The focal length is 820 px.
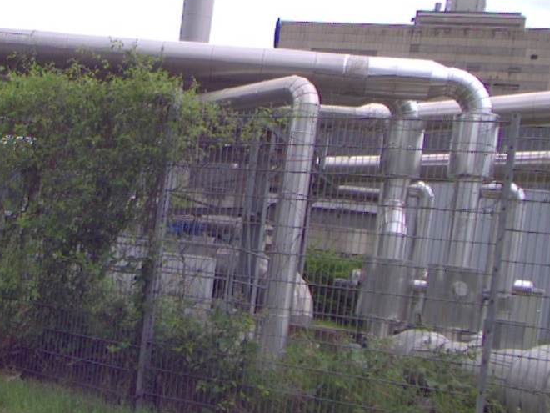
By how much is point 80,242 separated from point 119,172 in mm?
688

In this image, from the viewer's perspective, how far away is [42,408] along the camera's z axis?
20.1 feet

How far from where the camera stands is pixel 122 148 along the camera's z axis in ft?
22.5

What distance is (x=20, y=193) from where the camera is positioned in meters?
7.38

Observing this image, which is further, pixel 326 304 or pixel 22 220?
pixel 326 304

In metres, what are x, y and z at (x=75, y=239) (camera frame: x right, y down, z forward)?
(-1.71, 0.26, 6.93)

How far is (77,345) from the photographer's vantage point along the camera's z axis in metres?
7.10

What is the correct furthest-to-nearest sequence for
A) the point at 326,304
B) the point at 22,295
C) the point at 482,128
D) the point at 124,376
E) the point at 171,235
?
the point at 326,304, the point at 22,295, the point at 124,376, the point at 171,235, the point at 482,128

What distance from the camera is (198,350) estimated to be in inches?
254

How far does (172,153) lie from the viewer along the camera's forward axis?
21.7 ft

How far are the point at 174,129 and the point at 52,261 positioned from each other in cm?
176

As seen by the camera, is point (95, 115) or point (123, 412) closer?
point (123, 412)

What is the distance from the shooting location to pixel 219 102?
256 inches

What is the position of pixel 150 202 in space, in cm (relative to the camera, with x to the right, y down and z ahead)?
(-102, -4, 675)

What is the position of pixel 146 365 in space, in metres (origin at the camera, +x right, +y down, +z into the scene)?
(-1.04, 1.23, 6.56)

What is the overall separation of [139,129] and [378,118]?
1951 mm

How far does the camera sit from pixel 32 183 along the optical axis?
24.1 ft

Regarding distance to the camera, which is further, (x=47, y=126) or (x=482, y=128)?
(x=47, y=126)

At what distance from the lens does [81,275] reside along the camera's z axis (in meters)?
7.13

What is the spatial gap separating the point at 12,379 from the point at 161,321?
1.67 metres

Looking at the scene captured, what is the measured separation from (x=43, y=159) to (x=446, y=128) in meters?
3.15

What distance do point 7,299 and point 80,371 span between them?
1.00 meters

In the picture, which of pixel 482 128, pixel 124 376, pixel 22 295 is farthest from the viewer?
pixel 22 295
